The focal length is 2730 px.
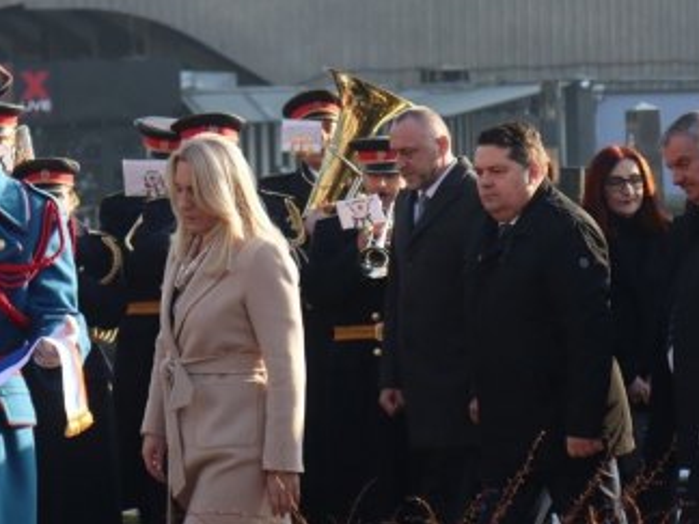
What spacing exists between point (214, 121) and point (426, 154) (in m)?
1.87

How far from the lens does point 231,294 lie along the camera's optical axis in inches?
314

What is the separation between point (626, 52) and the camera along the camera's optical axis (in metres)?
44.3

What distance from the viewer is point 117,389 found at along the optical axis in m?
12.2

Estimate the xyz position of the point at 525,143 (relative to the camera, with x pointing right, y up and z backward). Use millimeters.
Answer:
(591, 399, -9193)

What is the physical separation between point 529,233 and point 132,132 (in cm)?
2858

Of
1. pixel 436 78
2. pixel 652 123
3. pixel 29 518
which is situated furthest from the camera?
pixel 436 78

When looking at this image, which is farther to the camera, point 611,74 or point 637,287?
point 611,74

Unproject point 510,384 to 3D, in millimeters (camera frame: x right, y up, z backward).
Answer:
(534, -409, -9106)

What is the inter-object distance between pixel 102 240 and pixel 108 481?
111 centimetres

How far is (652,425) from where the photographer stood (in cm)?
1058

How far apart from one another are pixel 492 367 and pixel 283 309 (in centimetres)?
137

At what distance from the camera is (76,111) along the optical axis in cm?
3778

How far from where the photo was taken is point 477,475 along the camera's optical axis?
9.76 metres

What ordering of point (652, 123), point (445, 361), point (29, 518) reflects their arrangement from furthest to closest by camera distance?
point (652, 123) → point (445, 361) → point (29, 518)

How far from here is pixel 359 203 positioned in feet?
36.9

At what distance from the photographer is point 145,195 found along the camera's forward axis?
39.1 ft

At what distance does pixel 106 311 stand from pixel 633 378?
7.62 feet

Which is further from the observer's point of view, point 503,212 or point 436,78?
point 436,78

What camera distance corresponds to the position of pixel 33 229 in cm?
783

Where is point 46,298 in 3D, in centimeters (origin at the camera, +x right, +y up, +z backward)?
(-87, -11, -785)

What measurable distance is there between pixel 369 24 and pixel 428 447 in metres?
35.7
